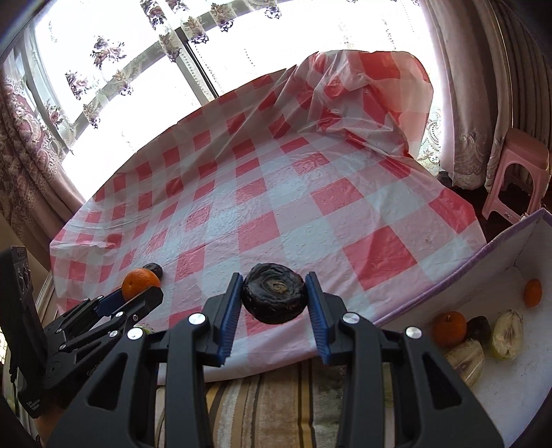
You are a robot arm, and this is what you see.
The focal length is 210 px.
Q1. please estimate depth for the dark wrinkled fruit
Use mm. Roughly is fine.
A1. About 100 millimetres.

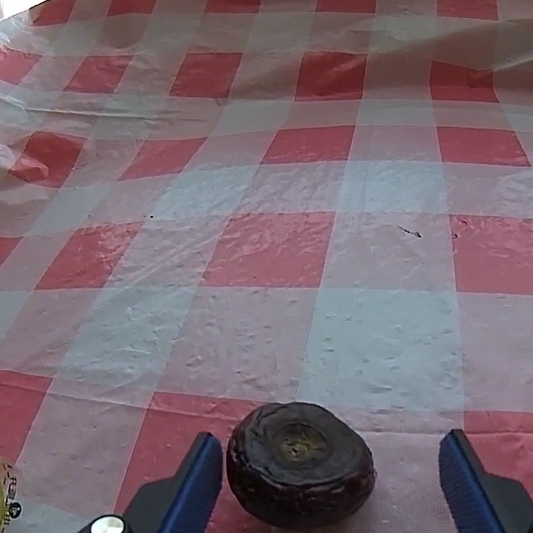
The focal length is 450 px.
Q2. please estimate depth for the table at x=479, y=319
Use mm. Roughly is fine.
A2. About 167 millimetres.

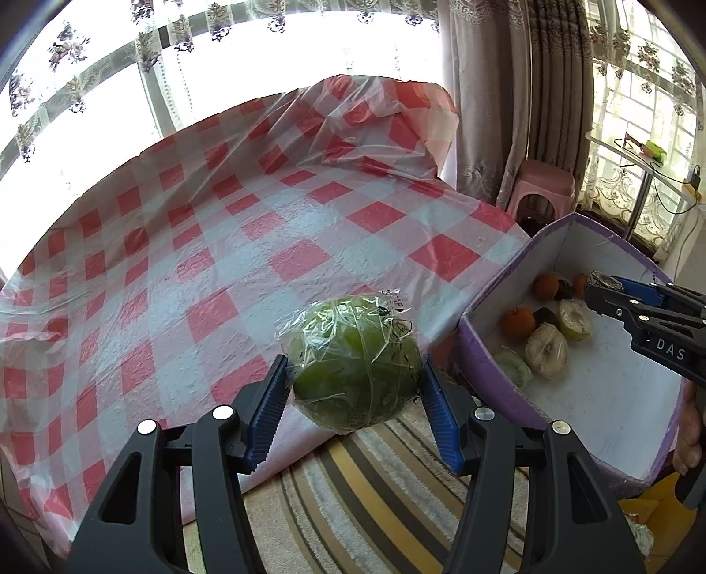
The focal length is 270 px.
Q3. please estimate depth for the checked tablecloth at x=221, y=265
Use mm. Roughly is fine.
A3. About 313 millimetres.

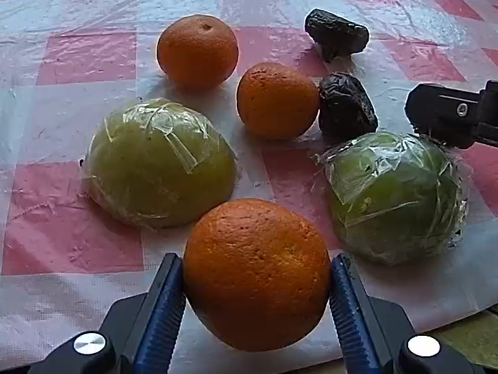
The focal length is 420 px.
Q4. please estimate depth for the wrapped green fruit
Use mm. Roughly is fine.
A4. About 153 millimetres.

